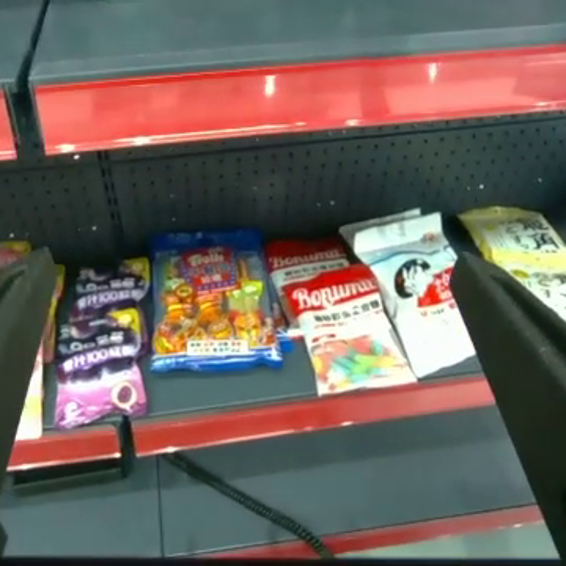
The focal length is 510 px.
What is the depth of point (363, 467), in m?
0.970
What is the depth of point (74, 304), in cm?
70.7
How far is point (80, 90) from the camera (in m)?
0.301
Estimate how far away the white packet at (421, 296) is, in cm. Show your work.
True size ≈ 21.1 cm
Edge pixels: (392, 222), (449, 365)
Apparent size = √((449 - 392)² + (365 - 222)²) = 154 px
Depth = focal length · true size / apparent size = 510 · 21.1 / 154 = 69.9 cm
